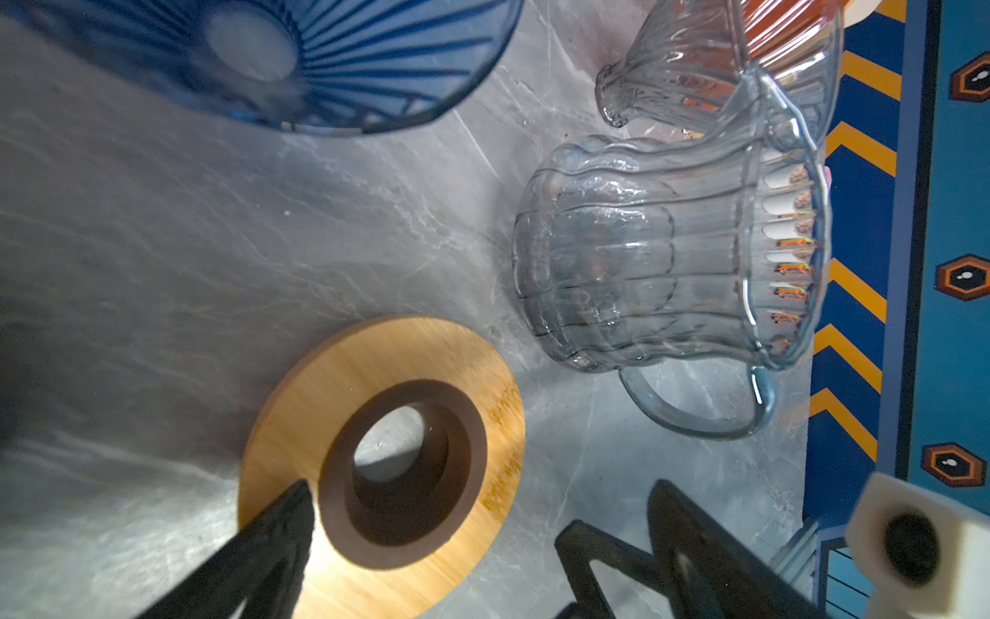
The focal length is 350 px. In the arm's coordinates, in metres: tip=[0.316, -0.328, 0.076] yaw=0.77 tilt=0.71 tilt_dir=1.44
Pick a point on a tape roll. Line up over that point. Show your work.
Tape roll: at (403, 534)
Where the gripper would land: (396, 427)
Error right in the picture ~ -0.007 m, ignoring height (the point only appears right of the landing spot because of the viewpoint)
Error up in the picture ~ -0.027 m
Picture right, in the arm's axes = (cos(yaw), sin(yaw)) = (cos(0.77), sin(0.77)) = (0.718, 0.696)
Picture up, in the arm's axes = (-sin(yaw), cos(yaw)) = (-0.696, 0.718)
Move = error right * picture right + error up * picture up = -0.007 * (0.718, 0.696) + (-0.027) * (-0.696, 0.718) = (0.014, -0.024) m
Goal = tip + move = (0.316, -0.328) + (0.014, -0.024) = (0.330, -0.352) m
Length of the move = sqrt(0.014**2 + (-0.024)**2) = 0.028 m
Lined up already (within 0.02 m)? 0.028 >= 0.02, so no
